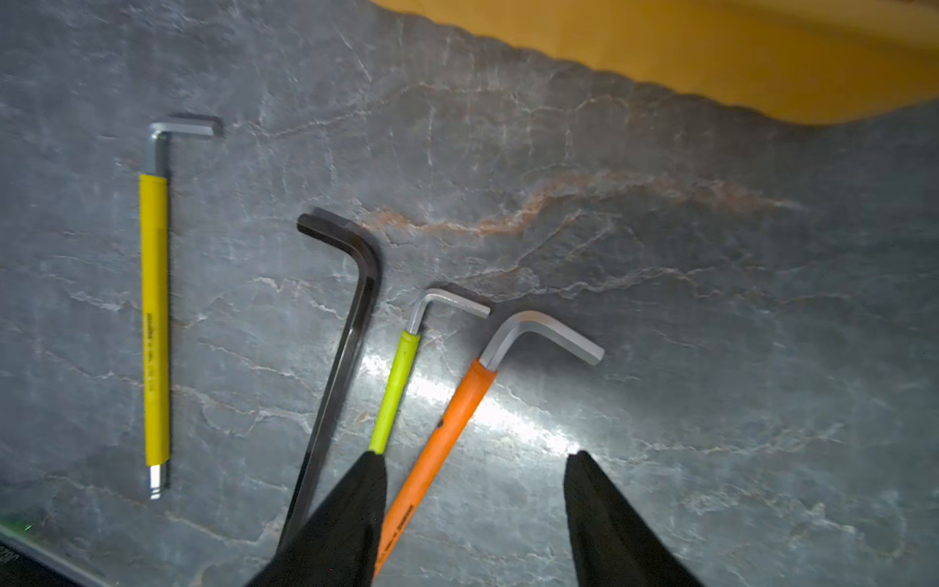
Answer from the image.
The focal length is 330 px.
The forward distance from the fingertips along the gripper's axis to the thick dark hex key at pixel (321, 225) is 7.7 cm.
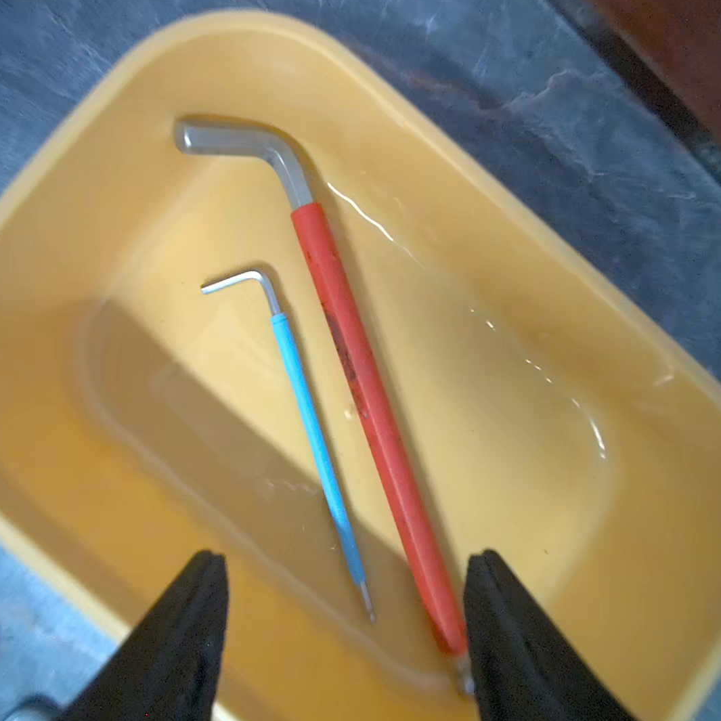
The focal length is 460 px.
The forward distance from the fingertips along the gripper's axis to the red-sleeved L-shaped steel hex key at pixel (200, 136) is 10.7 cm.
